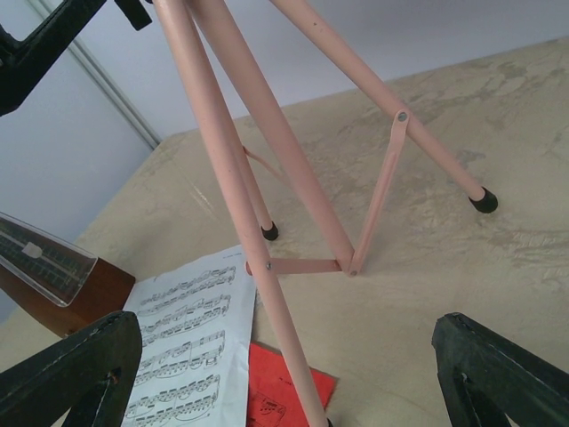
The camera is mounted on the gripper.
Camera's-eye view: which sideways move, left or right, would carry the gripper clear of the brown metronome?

right

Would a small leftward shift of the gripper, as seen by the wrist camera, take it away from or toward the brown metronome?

toward

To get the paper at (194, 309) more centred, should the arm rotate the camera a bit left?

yes

